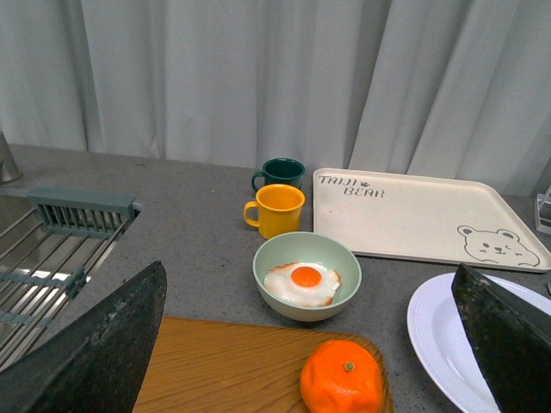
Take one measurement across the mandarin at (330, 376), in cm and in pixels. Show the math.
Real span ~ 7.4 cm
Edges: (300, 376), (382, 376)
Span in the image = 382 - 300 = 82 px
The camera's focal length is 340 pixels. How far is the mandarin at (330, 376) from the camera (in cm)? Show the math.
Depth = focal length * real span / span in the image = 340 * 7.4 / 82 = 30.7 cm
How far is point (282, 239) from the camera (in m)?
0.472
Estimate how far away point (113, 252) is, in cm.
51.3
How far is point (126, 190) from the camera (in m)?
0.667
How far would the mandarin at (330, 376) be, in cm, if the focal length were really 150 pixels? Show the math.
Depth = focal length * real span / span in the image = 150 * 7.4 / 82 = 13.5 cm
